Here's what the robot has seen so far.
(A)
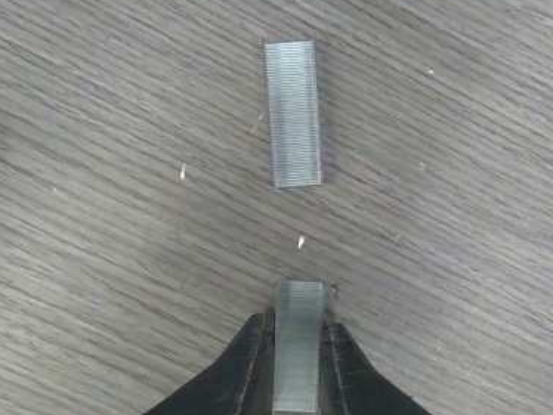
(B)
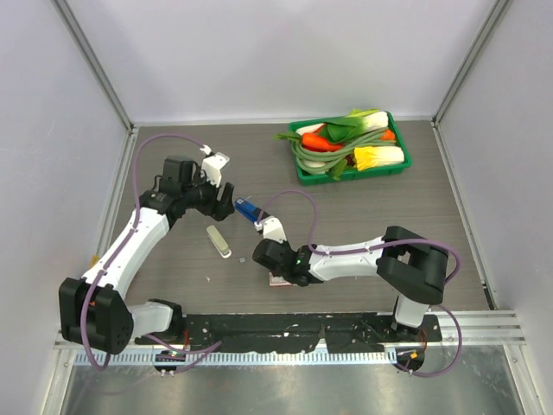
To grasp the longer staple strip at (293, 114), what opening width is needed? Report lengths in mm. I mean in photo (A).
13 mm

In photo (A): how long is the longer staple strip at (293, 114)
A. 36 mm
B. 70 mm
A.

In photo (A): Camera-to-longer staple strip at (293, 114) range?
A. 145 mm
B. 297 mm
A.

